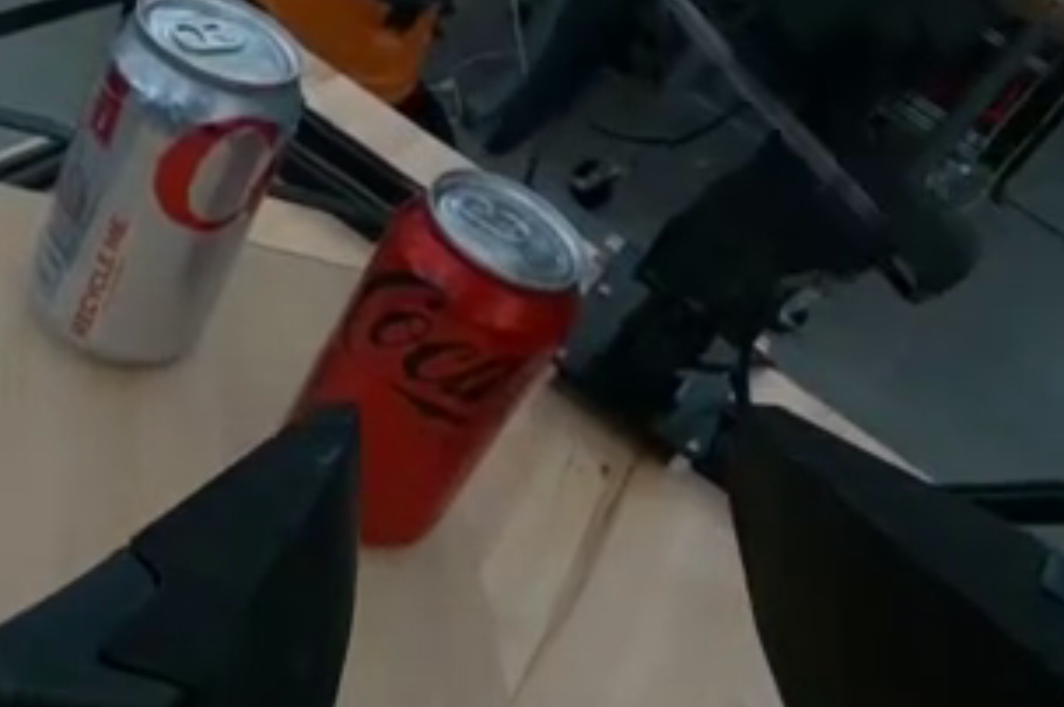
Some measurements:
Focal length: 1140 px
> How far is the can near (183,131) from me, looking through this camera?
34 cm
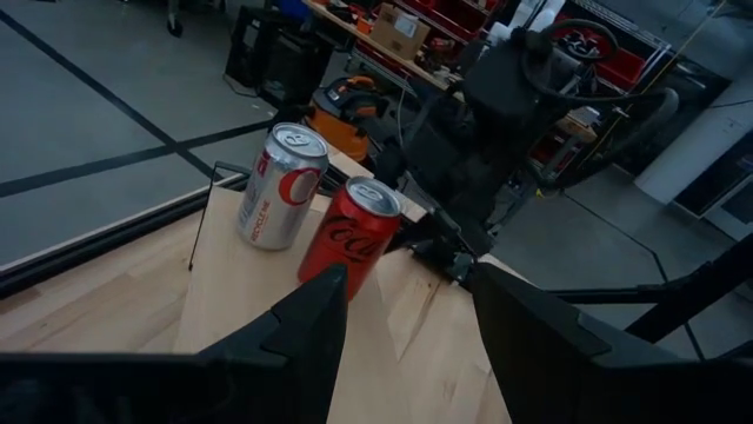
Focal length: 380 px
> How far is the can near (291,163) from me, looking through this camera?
34 cm
